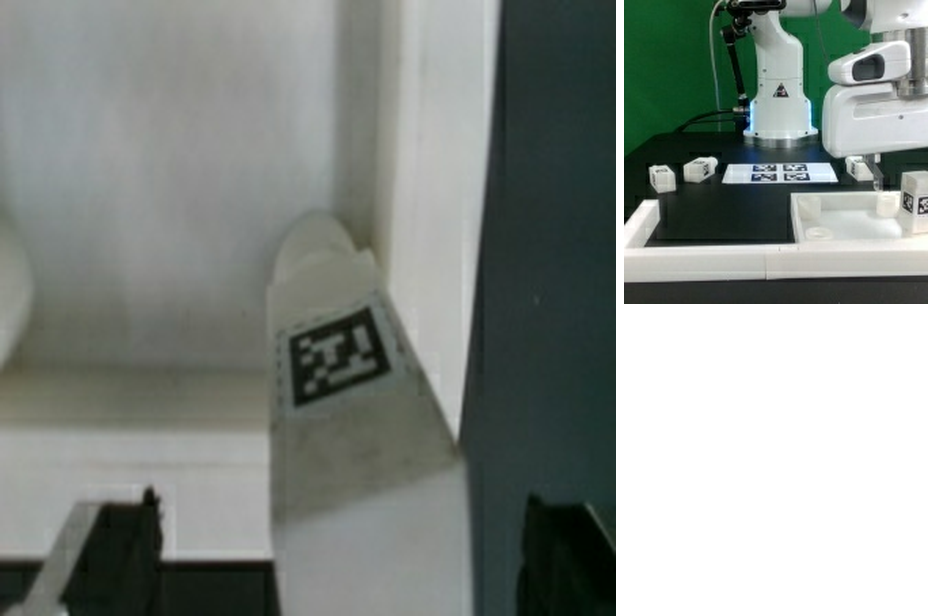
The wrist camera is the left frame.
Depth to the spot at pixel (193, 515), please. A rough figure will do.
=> Roughly 14 cm.
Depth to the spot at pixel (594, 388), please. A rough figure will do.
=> Roughly 18 cm.
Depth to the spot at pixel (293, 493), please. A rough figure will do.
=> Roughly 7 cm.
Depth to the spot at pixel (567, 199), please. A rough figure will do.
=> Roughly 16 cm.
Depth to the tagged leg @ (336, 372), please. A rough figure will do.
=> Roughly 9 cm.
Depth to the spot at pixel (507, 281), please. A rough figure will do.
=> Roughly 17 cm.
